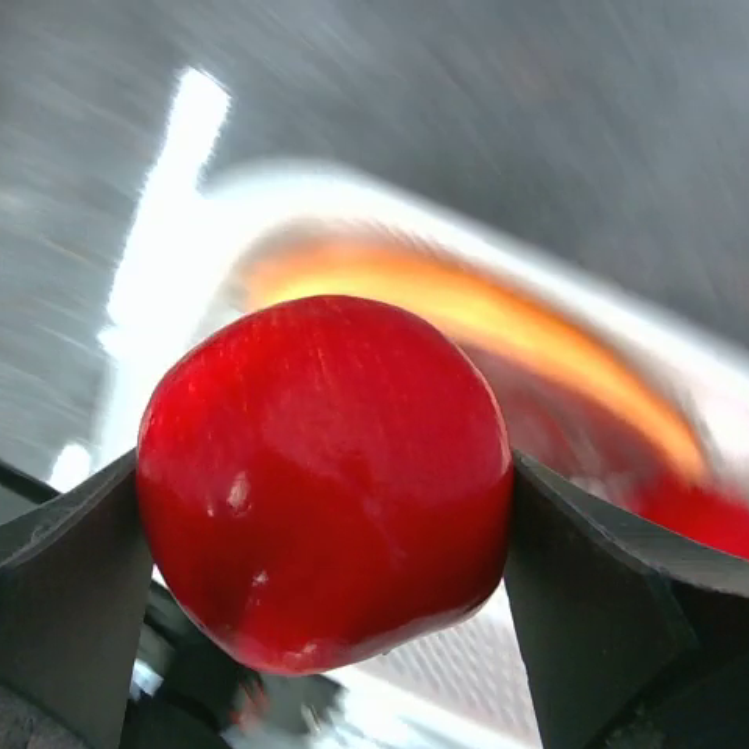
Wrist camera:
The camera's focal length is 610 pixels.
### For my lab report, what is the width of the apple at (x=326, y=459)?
2.9 inches

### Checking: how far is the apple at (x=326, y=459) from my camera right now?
4.2 inches

